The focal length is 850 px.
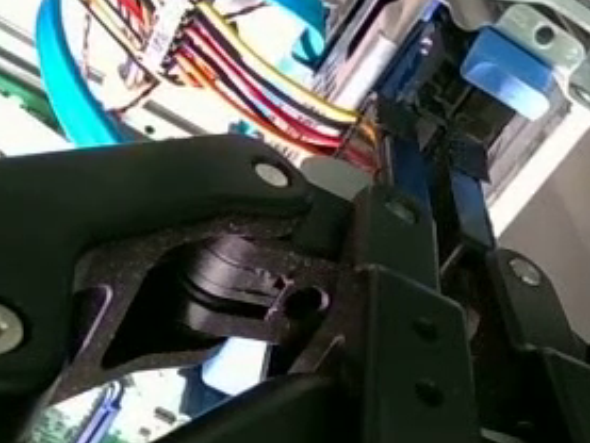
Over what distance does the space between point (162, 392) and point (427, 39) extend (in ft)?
0.87

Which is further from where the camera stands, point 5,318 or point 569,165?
point 569,165

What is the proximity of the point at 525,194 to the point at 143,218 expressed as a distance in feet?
0.33

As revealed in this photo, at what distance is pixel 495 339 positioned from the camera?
0.11 meters

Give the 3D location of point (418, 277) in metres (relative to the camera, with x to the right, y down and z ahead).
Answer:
(0.016, 0.007, 0.106)

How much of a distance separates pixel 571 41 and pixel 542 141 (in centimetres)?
2.3

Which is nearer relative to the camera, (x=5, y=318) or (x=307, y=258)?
(x=5, y=318)

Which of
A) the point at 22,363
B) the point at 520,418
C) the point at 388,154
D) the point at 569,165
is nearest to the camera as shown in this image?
the point at 22,363

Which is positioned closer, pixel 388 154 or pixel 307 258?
pixel 307 258

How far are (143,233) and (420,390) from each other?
0.112ft

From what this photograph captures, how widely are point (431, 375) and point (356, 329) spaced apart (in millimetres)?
10

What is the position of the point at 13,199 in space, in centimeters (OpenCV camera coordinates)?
(-2.8, -0.2, 8.6)

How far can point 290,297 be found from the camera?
0.11 m

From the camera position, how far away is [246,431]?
79mm

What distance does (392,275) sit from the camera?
0.10 metres

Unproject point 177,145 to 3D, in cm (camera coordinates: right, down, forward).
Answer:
(-1.5, -1.0, 10.8)

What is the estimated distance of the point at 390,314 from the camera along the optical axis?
90 mm

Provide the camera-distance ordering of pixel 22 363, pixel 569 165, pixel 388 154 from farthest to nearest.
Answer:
pixel 569 165
pixel 388 154
pixel 22 363

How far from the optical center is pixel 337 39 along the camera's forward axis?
0.22m

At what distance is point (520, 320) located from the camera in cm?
11.1

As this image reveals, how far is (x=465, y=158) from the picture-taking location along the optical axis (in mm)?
154

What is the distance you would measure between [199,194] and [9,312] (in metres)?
0.03

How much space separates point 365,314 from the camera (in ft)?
0.30
